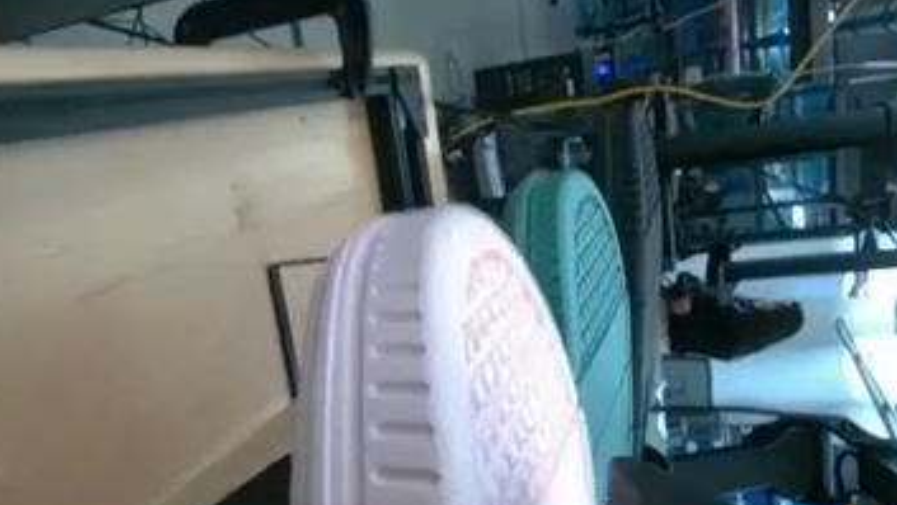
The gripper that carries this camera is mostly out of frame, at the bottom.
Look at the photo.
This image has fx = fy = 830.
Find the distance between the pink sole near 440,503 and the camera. The pink sole near 440,503 has a depth from the camera of 3.3 inches.
